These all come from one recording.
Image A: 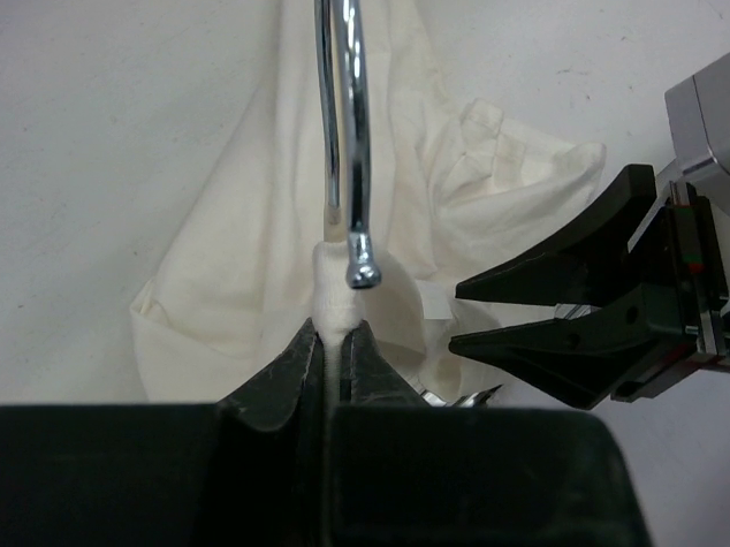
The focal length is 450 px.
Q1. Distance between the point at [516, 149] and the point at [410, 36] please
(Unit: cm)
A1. 14.6

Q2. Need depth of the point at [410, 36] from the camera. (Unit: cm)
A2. 41.7

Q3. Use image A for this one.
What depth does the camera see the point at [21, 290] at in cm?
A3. 35.1

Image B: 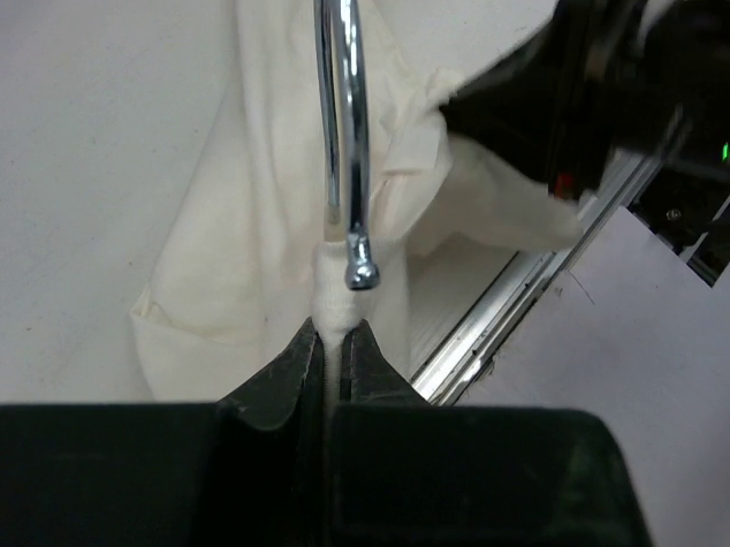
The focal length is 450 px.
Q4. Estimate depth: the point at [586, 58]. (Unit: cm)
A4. 17.8

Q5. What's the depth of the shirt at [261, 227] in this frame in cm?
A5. 37.2

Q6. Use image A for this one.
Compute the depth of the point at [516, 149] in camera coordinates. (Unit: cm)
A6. 44.1

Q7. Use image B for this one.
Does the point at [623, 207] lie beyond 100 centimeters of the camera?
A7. No.

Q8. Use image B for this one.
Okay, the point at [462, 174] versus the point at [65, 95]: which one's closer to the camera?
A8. point at [462, 174]

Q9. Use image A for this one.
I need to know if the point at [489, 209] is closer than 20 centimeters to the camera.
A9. No.

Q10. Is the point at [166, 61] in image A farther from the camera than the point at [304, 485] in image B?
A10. Yes.

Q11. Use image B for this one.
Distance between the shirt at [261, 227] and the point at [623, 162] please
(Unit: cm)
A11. 36.0

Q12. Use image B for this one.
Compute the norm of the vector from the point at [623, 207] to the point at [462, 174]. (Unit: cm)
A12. 26.1

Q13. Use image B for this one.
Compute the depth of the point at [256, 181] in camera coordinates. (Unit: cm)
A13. 38.2

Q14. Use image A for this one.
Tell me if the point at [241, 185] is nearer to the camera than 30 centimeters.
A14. No.

